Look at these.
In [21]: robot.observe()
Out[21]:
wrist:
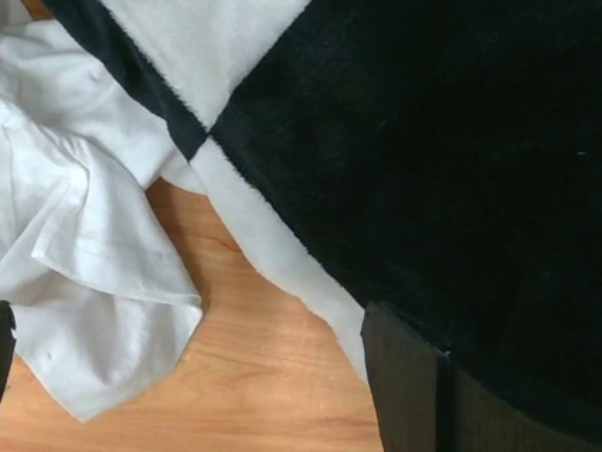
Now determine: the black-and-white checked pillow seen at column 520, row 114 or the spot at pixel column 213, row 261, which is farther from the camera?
the spot at pixel column 213, row 261
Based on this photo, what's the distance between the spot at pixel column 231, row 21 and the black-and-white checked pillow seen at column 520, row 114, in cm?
8.1cm
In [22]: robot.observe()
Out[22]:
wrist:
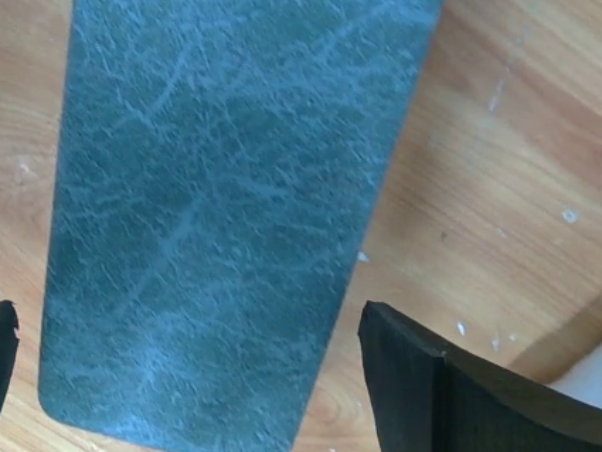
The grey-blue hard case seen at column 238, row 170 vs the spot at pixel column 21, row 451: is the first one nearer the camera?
yes
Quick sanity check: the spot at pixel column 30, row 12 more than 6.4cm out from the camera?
yes
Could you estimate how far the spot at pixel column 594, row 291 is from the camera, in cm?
17.2cm
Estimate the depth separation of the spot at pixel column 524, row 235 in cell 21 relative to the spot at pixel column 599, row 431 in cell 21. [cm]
8.3cm
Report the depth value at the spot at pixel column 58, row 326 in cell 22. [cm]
13.4cm
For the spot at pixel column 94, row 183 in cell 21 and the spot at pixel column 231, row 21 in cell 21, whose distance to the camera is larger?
the spot at pixel column 94, row 183 in cell 21
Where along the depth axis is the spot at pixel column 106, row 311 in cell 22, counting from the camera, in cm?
13.2cm
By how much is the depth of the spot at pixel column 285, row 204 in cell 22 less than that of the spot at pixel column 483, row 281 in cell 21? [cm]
5.3cm
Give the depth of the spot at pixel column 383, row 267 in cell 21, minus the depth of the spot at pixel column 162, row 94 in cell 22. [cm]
8.3cm
